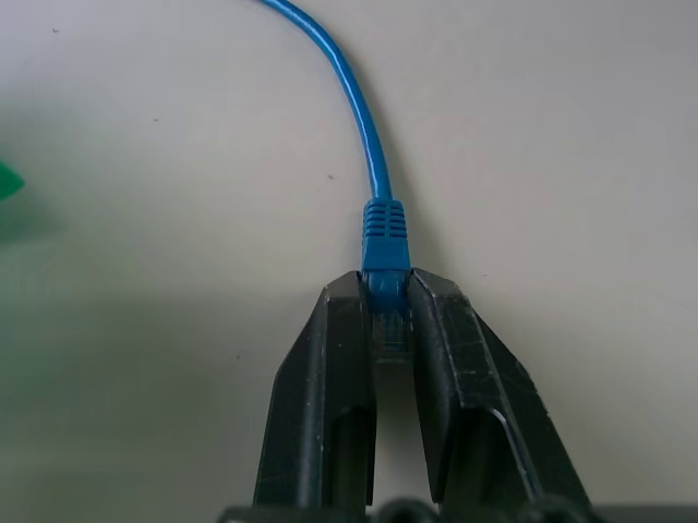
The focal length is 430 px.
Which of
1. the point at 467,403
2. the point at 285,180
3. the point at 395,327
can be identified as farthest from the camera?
the point at 285,180

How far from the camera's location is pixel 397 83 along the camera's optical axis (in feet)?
0.430

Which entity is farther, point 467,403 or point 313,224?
point 313,224

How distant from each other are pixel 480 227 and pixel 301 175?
0.049m

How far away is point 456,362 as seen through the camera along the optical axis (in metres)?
0.066

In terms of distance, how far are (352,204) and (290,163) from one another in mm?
21

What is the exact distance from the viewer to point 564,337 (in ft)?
0.329

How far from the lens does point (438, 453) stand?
6.7 cm

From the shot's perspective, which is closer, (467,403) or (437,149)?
(467,403)

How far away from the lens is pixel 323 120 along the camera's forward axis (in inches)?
4.80

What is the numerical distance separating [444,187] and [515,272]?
2.9 centimetres

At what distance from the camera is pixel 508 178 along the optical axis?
0.386 feet

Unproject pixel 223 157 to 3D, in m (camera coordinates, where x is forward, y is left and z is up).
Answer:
(0.119, 0.035, 0.029)

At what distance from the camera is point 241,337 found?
0.098 m

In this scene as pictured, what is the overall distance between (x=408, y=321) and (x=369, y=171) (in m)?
0.044

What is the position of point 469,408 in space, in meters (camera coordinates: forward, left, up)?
(0.061, -0.017, -0.021)

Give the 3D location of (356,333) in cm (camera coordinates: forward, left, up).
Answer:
(7.0, -0.1, -1.2)

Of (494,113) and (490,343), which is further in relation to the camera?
(494,113)

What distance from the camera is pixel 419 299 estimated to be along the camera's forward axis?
8.3 centimetres

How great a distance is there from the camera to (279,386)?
68mm

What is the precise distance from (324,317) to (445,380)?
0.075 ft

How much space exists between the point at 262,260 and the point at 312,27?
0.254 feet

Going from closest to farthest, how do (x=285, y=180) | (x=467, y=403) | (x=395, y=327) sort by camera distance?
(x=467, y=403)
(x=395, y=327)
(x=285, y=180)
